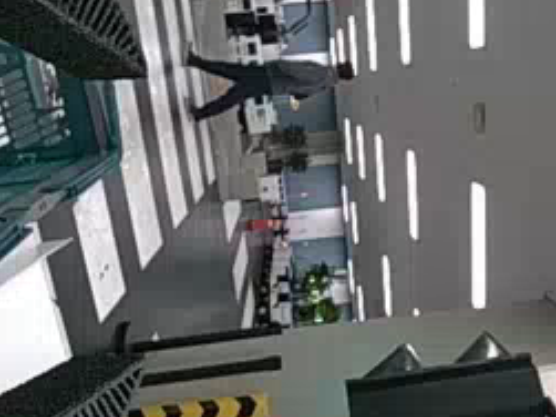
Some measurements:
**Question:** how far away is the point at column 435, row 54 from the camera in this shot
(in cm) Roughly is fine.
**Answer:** Approximately 503 cm.

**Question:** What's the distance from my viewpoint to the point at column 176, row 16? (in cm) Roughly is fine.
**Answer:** The camera is 504 cm from the point at column 176, row 16.

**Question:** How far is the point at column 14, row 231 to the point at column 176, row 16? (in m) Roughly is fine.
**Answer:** Around 5.22 m.

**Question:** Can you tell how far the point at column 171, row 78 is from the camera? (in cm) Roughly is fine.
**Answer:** 460 cm from the camera.

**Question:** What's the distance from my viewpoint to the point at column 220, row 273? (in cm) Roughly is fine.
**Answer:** That's 600 cm.

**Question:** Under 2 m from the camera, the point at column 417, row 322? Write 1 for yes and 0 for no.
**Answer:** 0

